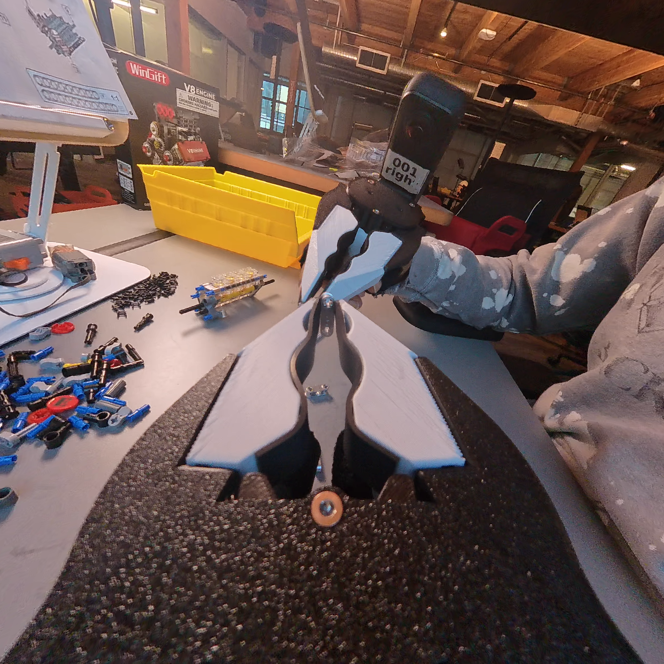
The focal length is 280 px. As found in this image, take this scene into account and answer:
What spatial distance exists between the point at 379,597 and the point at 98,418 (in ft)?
0.74

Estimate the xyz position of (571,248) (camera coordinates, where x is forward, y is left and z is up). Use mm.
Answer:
(341, -292, 102)

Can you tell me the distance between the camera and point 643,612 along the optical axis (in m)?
0.17

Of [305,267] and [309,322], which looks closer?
[309,322]

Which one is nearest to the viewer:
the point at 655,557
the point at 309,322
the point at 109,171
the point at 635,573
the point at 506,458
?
the point at 506,458

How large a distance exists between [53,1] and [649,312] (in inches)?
23.22

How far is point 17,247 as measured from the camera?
0.932 feet

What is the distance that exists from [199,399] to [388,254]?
0.595 feet

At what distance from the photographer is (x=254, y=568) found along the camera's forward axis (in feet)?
0.15

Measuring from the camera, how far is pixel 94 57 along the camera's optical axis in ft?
0.97

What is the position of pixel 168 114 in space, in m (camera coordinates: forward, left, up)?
(0.546, 0.320, 0.426)

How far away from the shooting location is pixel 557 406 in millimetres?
267

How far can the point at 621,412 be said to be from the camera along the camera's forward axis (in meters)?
0.21

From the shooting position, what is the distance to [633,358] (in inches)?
8.17

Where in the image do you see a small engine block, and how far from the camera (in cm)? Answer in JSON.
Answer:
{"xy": [230, 291], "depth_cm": 33.5}

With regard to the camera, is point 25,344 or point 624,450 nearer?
point 624,450

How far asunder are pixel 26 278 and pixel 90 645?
386mm

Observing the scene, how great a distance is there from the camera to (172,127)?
0.56 m
